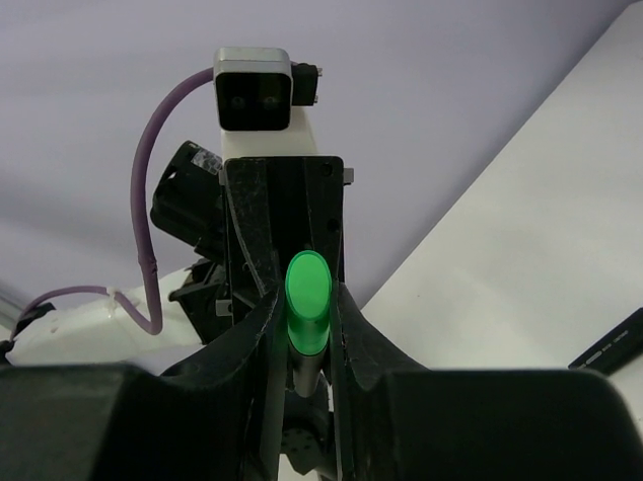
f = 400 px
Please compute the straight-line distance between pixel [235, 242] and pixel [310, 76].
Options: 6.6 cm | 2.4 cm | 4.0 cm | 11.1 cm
11.1 cm
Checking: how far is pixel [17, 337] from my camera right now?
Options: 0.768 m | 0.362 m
0.362 m
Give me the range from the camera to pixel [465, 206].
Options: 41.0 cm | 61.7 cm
61.7 cm
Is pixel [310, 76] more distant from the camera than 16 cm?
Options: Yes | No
Yes
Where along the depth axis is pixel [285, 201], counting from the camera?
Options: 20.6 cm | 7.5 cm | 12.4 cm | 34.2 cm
20.6 cm
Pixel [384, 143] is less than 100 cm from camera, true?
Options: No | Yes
Yes
